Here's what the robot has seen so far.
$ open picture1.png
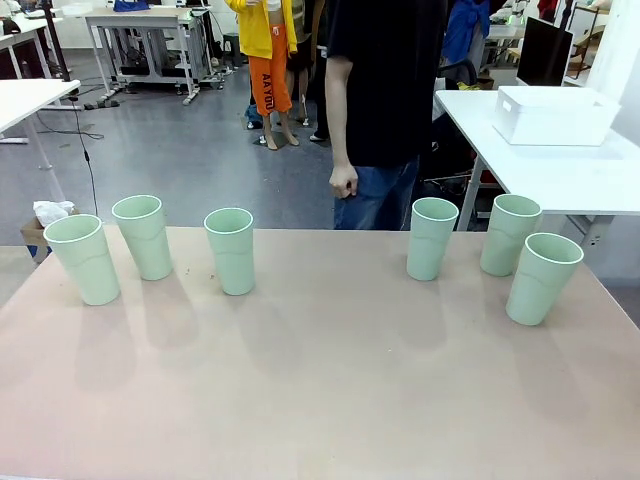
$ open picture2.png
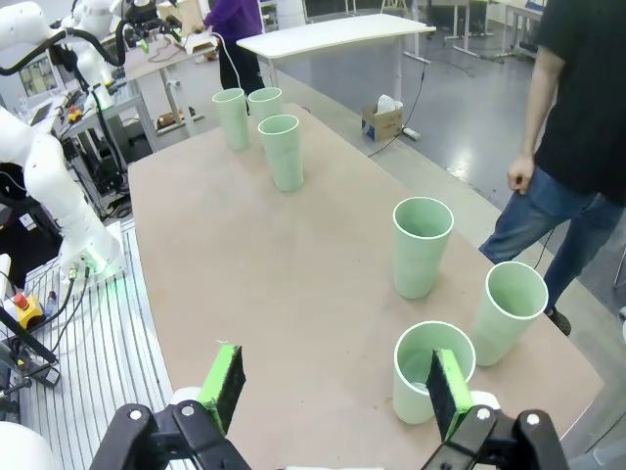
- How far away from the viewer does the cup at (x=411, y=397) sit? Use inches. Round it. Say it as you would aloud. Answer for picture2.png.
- fourteen inches
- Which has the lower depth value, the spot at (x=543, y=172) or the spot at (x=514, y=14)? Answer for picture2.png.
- the spot at (x=543, y=172)
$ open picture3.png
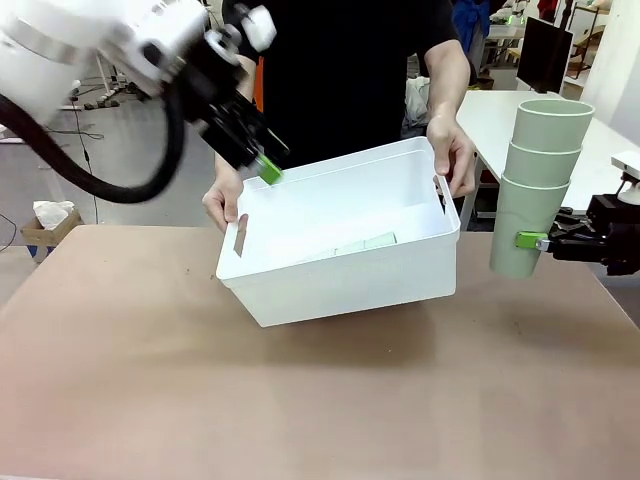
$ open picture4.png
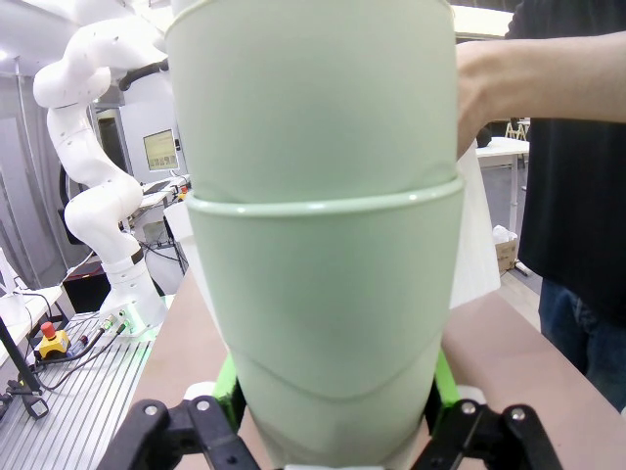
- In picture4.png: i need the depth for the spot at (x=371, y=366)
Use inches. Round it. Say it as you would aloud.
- three inches
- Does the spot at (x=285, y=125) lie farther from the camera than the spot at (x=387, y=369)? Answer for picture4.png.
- no
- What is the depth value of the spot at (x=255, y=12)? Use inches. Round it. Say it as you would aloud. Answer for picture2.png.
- seventy-nine inches
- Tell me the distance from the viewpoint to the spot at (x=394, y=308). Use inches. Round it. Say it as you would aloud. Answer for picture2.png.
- twenty-two inches
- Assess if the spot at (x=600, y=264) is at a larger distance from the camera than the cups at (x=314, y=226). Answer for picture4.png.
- yes
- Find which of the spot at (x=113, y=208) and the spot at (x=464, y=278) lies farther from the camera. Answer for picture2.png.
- the spot at (x=113, y=208)
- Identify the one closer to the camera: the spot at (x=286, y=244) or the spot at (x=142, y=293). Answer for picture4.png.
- the spot at (x=286, y=244)
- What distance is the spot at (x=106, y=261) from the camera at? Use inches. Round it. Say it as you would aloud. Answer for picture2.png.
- thirty-five inches
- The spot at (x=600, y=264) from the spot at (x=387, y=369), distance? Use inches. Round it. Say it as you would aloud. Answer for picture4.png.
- twenty-one inches
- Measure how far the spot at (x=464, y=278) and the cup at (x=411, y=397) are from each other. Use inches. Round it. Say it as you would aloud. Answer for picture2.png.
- twelve inches
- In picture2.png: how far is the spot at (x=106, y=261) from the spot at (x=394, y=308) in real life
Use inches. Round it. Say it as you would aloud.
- thirty-two inches
